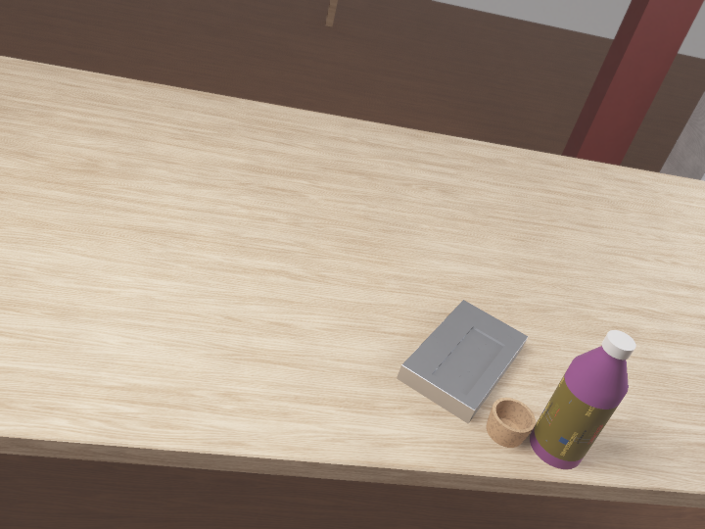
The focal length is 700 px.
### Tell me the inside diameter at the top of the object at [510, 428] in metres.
Approx. 0.043 m

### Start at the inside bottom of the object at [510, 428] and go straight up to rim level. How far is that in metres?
Approx. 0.028 m

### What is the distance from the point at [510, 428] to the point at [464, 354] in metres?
Approx. 0.126 m

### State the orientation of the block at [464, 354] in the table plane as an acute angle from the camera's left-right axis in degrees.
Approx. 57°

